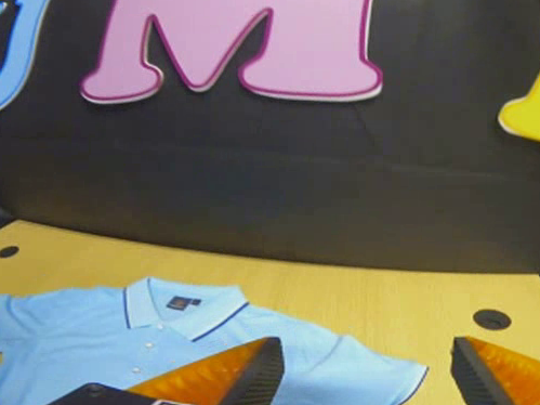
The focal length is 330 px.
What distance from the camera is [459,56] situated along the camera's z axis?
27.5 centimetres

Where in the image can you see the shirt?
[106,350]

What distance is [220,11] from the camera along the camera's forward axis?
0.30 m

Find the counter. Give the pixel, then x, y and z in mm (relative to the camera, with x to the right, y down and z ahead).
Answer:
[387, 296], at (168, 157, 442)

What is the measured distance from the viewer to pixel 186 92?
379 millimetres

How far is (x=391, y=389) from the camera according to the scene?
0.27 m

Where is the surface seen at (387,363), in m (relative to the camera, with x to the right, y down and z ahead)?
(0.120, 0.205, 0.307)

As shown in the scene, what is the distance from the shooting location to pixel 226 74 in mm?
353

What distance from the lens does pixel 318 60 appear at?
320mm

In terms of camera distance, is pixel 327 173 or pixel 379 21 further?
pixel 327 173

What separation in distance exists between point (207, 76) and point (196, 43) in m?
0.05

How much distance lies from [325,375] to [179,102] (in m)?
0.40

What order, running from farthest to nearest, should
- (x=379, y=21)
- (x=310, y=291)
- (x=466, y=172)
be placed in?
(x=310, y=291)
(x=466, y=172)
(x=379, y=21)

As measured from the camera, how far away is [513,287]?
0.42 metres

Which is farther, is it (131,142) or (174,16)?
(131,142)

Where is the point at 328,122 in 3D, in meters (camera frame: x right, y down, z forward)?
(0.064, -0.105, 0.367)

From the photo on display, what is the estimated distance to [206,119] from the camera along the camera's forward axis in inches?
15.72

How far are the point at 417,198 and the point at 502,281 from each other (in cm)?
25.8

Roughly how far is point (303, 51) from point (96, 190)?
17.68 inches
